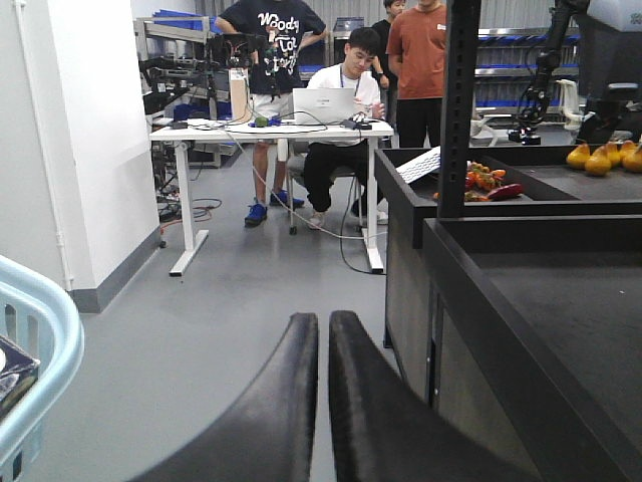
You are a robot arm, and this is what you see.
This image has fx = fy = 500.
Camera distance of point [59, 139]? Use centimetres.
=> Roughly 197.5 cm.
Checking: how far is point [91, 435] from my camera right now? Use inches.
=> 57.2 in from the camera.
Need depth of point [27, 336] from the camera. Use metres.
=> It's 0.338 m away.
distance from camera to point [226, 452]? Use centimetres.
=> Approximately 6.4 cm.
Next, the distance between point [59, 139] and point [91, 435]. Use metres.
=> About 1.148 m.
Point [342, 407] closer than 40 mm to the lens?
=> No.
